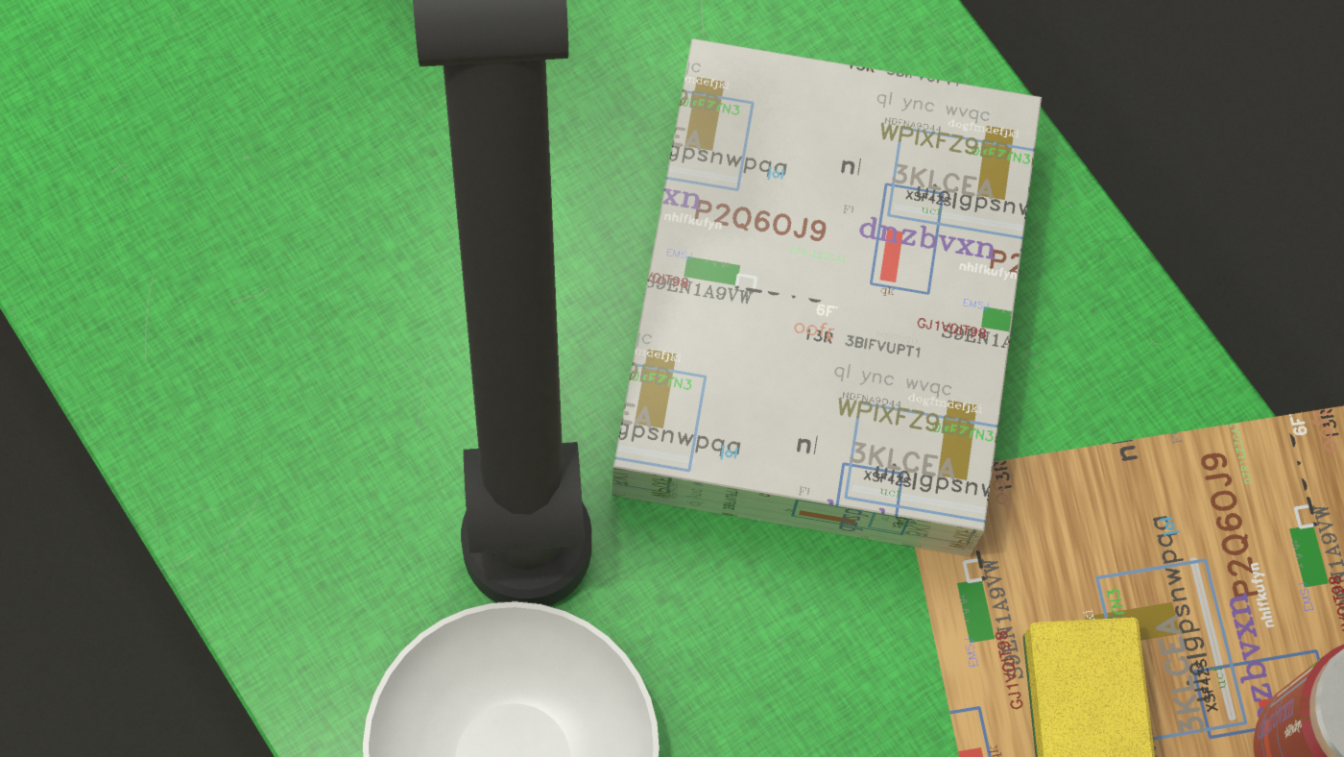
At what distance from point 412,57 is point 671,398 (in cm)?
28.5

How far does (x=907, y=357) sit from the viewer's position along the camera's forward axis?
1.425 meters

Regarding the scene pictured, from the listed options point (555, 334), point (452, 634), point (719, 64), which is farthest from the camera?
point (719, 64)

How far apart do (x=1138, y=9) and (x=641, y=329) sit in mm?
1003

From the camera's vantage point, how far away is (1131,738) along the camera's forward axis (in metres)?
1.390

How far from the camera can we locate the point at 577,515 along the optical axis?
131.7 cm

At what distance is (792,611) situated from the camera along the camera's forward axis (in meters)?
1.435

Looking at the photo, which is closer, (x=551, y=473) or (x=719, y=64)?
(x=551, y=473)

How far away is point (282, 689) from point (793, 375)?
0.332 m

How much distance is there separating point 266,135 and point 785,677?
44.5 centimetres

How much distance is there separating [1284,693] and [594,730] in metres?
0.374

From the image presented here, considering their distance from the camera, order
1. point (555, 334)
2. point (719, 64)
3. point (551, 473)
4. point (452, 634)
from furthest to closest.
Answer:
point (719, 64)
point (452, 634)
point (551, 473)
point (555, 334)

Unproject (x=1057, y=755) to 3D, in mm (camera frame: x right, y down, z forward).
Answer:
(209, 204, 1385)

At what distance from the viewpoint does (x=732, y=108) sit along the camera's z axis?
4.824 ft

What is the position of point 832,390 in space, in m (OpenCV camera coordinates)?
(0.089, 0.007, 1.417)

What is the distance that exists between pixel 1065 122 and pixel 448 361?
0.925 m

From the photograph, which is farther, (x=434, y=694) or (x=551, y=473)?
(x=434, y=694)

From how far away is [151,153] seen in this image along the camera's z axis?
4.955ft

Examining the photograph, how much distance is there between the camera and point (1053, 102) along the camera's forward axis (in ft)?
7.367

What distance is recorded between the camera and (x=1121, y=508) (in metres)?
1.460

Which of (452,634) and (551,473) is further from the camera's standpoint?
(452,634)

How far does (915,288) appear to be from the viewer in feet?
4.719

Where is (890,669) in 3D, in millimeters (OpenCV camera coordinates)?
(122, 162, 1426)
